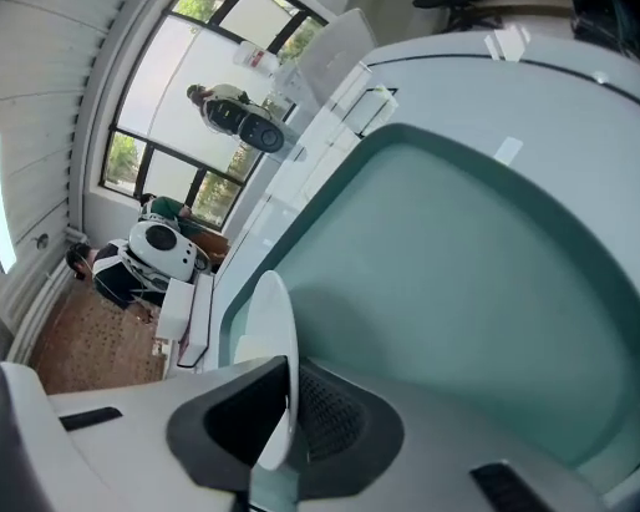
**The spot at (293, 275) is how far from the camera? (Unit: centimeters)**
around 19.6 centimeters

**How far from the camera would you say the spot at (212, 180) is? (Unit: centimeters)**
around 249.3 centimeters

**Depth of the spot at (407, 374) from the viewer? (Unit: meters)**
around 0.084 meters

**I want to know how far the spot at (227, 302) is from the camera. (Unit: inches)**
around 13.8 inches

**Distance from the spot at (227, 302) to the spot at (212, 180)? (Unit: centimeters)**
around 286.6 centimeters

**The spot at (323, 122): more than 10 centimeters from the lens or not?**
yes

